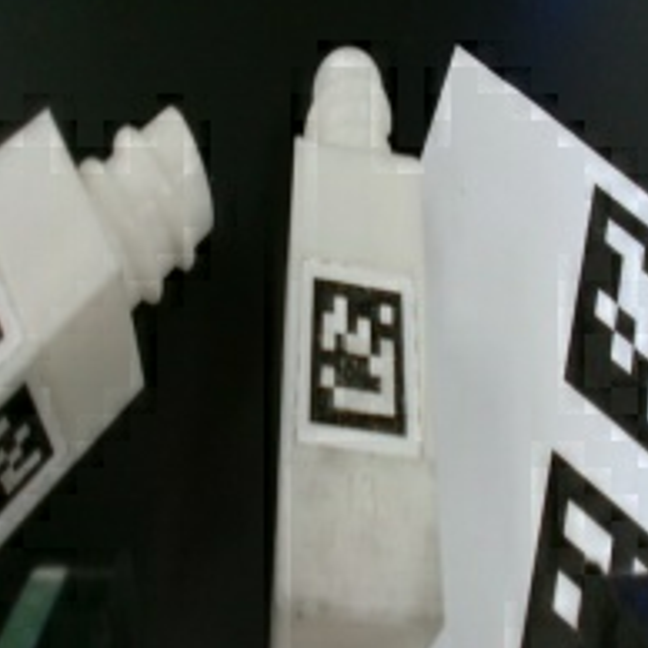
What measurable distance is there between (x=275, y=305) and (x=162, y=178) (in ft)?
0.12

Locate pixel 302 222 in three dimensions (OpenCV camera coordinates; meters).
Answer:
(-0.005, -0.013, 0.117)

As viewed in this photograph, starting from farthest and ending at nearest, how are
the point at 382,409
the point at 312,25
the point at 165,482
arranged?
the point at 312,25 > the point at 165,482 > the point at 382,409

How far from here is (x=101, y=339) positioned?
114mm

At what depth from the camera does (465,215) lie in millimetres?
164

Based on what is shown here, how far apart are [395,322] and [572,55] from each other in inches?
4.88

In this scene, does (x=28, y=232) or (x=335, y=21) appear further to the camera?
(x=335, y=21)

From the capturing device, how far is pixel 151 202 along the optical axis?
12.4cm

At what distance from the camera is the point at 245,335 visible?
0.465ft

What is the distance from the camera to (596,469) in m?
0.14

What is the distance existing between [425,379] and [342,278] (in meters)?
0.02

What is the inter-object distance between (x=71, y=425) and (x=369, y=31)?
0.12m

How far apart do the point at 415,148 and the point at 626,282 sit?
0.07m

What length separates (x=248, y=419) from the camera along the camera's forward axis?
0.441 feet

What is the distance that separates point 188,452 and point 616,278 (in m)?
0.13

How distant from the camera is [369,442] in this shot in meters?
0.10

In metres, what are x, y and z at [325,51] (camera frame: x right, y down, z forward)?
(0.001, -0.052, 0.179)

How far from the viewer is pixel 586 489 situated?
0.14 m

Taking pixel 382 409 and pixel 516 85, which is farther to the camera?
pixel 516 85

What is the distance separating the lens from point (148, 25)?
0.17m

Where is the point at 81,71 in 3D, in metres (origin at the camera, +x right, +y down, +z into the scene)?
(-0.074, -0.044, 0.163)

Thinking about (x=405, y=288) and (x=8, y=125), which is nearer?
(x=405, y=288)

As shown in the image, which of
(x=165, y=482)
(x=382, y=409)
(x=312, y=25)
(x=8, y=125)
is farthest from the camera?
(x=312, y=25)
